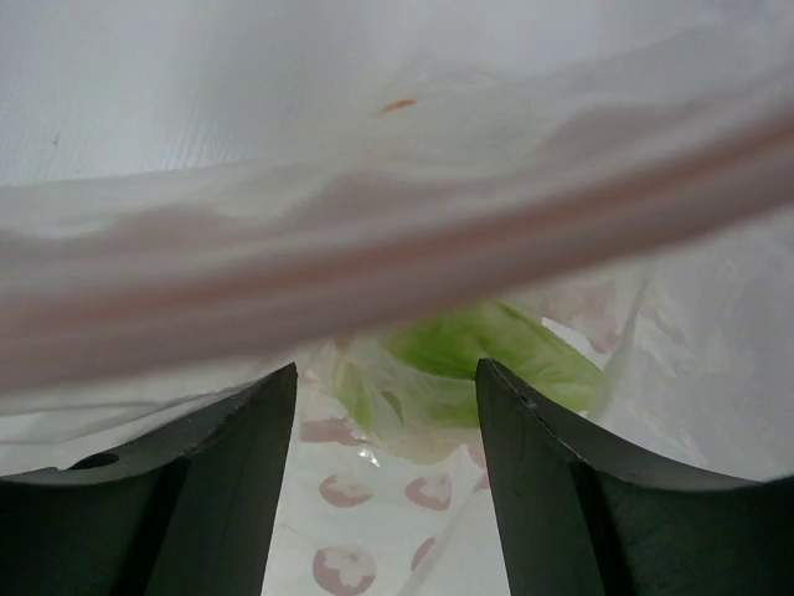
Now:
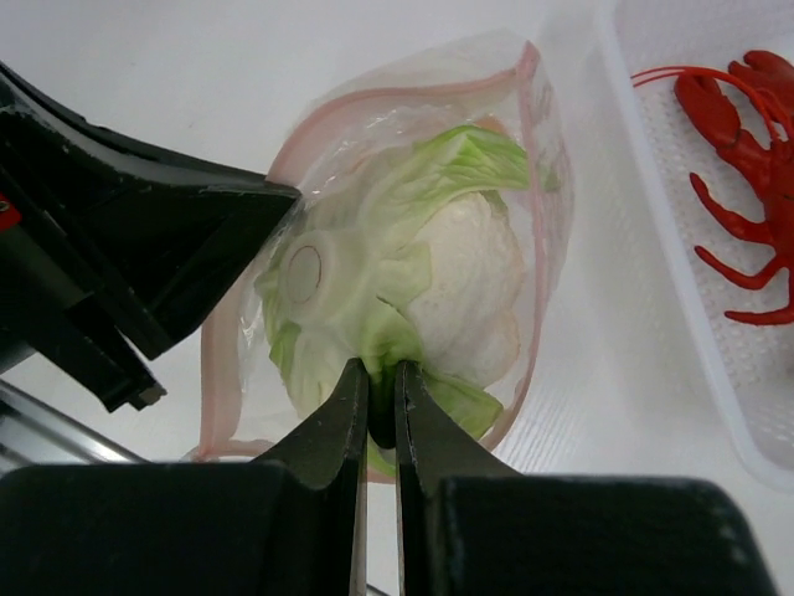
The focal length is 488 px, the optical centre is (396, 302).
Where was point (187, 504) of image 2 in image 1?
on the gripper
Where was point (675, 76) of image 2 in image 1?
out of view
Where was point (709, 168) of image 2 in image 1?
out of view
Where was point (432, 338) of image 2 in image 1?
moved
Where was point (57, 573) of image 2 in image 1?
on the gripper
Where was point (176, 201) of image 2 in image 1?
moved
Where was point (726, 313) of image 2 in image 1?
out of view
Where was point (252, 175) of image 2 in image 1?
moved
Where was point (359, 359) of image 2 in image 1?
moved
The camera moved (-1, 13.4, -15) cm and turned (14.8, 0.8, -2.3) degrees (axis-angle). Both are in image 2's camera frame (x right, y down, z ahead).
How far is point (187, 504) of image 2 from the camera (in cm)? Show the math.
Match in image 1: it moves with the camera, so can't triangulate
Estimated depth ~ 3.2 cm
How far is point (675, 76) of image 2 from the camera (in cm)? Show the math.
Match in image 1: out of view, so can't triangulate
Estimated depth ~ 40.3 cm
